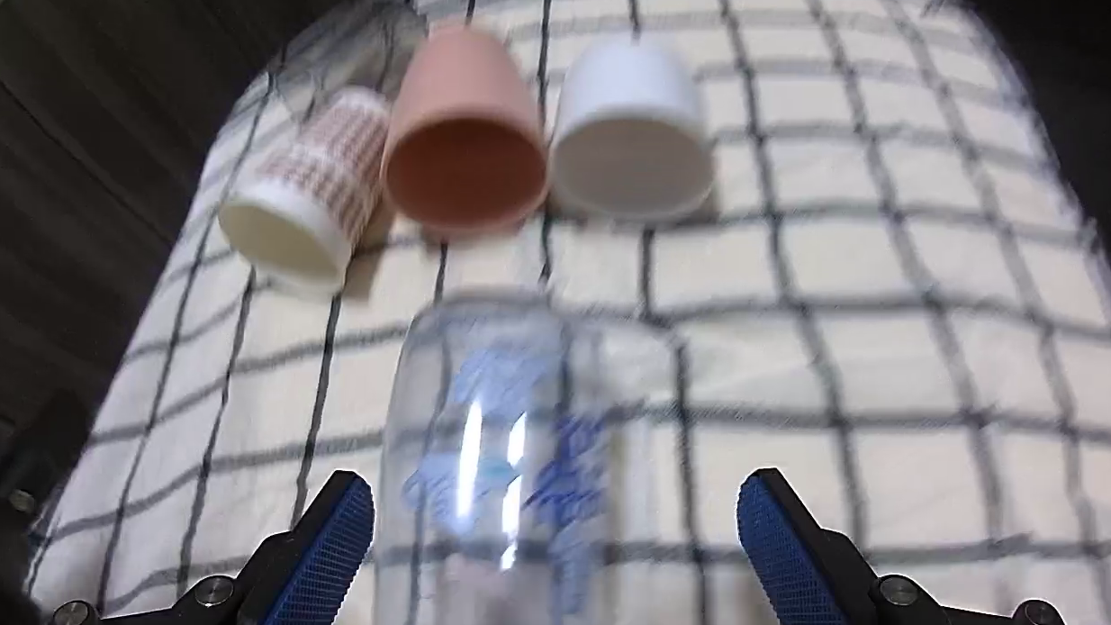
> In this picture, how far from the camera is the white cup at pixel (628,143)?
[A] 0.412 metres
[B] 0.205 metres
B
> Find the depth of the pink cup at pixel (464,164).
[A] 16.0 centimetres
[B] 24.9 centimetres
B
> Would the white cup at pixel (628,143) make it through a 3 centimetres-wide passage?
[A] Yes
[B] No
B
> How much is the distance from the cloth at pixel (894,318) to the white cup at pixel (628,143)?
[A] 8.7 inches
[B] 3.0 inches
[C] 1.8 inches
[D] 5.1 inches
D
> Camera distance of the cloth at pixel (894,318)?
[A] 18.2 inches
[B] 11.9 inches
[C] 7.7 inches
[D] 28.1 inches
C
